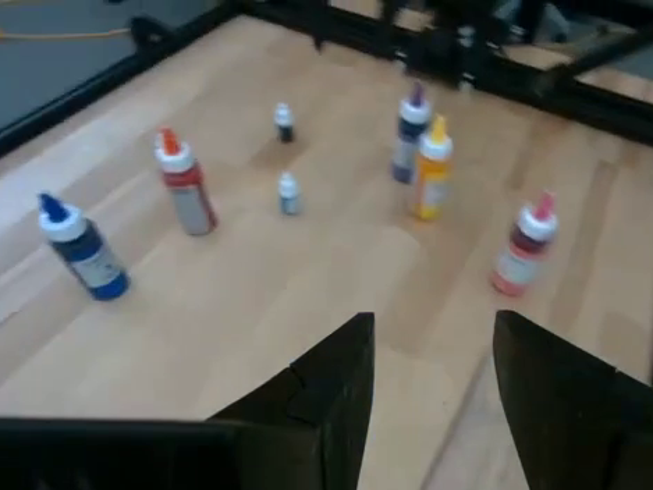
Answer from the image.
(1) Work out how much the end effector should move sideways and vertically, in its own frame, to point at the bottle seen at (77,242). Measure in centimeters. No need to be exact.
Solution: Left by 25 centimeters / down by 5 centimeters
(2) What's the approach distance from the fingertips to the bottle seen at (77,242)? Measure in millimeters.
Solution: About 232 millimeters
